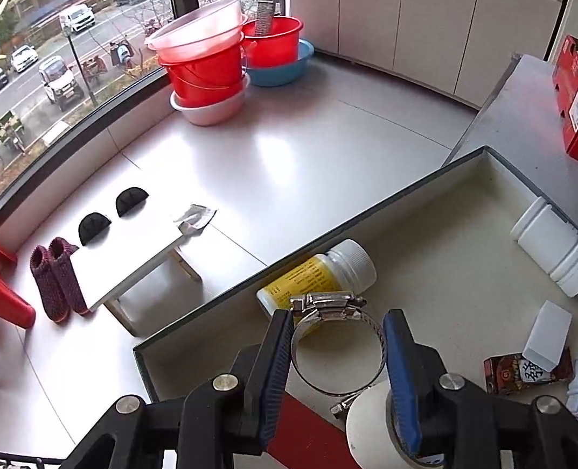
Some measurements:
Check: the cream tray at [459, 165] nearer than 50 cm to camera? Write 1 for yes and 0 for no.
1
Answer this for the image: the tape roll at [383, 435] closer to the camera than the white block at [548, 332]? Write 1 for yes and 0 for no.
1
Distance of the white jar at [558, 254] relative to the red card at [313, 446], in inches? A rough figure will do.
Roughly 8 in in a straight line.
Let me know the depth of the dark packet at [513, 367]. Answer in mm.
Roughly 147 mm.
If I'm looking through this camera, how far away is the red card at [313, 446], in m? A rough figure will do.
0.14 m.
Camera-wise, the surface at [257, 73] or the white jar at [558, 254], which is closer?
Pretty sure it's the white jar at [558, 254].
